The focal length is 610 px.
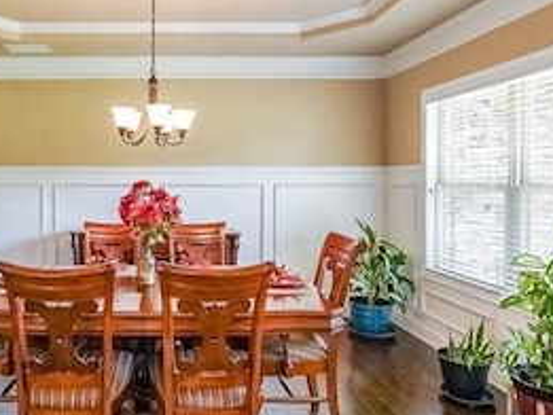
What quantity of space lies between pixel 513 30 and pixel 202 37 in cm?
233

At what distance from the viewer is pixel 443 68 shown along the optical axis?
16.6 ft

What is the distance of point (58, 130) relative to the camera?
18.7 feet

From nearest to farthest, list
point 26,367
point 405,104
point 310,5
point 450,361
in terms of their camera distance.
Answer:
point 26,367 < point 450,361 < point 310,5 < point 405,104

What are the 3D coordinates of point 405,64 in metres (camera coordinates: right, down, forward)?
(1.10, -1.28, 5.75)

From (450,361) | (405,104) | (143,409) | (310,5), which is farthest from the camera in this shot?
(405,104)

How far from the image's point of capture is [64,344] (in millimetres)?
2391

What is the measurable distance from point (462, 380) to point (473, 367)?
10 centimetres

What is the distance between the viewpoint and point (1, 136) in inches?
221

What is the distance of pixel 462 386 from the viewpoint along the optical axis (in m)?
3.92

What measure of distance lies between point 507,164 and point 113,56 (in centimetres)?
351

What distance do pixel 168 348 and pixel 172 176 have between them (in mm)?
3588

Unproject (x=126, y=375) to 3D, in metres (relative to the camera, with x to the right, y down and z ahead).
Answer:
(-0.72, 0.80, 2.82)

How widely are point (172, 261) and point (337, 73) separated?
2.97m

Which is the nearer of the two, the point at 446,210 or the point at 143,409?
the point at 143,409

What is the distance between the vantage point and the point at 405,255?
5.64m

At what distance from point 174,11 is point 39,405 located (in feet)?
10.5

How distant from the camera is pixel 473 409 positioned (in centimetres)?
388

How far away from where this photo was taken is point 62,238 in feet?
18.7

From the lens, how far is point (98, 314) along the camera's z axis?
2476 millimetres

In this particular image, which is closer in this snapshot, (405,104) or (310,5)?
(310,5)

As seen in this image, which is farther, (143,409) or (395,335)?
(395,335)

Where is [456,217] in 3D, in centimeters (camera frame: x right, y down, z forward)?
(134, 7, 504)
